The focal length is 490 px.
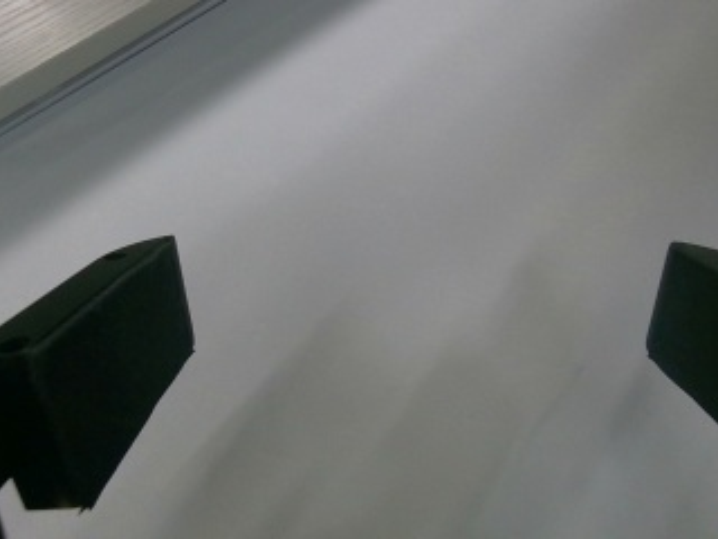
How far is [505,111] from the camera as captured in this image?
171mm

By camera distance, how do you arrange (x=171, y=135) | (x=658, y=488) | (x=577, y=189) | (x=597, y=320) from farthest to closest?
1. (x=171, y=135)
2. (x=577, y=189)
3. (x=597, y=320)
4. (x=658, y=488)

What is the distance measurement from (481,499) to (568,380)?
0.038m

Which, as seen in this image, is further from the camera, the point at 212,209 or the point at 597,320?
the point at 212,209

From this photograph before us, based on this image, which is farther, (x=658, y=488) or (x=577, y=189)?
(x=577, y=189)

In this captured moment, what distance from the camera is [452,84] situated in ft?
0.588

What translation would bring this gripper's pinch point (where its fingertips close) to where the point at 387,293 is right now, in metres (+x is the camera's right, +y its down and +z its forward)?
(-0.008, 0.005, 0.028)

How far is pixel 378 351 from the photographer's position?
13.0 cm

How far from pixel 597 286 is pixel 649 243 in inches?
0.93

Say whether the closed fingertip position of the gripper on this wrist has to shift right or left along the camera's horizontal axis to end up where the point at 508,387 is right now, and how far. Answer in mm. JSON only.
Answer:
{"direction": "right", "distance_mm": 22}

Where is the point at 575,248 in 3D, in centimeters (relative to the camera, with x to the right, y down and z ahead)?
(6.5, -0.6, 14.2)

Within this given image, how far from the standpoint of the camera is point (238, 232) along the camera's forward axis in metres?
0.152

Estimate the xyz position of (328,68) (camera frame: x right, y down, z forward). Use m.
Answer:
(-0.011, -0.077, 0.187)

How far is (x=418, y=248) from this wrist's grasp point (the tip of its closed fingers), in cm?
3.5

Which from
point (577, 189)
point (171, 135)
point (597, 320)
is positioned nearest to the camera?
point (597, 320)

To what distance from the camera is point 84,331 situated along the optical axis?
0.067 m

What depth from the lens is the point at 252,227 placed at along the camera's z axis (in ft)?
0.500

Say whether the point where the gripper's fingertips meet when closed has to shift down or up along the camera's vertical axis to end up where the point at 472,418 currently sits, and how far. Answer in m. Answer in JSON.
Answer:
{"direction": "down", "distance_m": 0.035}

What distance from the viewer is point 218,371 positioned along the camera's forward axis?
0.130m

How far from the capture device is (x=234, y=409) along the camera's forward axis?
12.5 cm

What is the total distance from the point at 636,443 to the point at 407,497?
0.057 m

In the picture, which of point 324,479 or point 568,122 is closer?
point 324,479

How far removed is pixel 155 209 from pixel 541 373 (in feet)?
0.412

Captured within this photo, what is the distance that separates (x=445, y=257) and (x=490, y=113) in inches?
2.46

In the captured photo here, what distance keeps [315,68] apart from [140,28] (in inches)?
2.64

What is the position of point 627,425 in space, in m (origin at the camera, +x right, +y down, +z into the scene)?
(0.066, 0.039, 0.116)

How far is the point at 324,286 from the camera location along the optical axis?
0.141 m
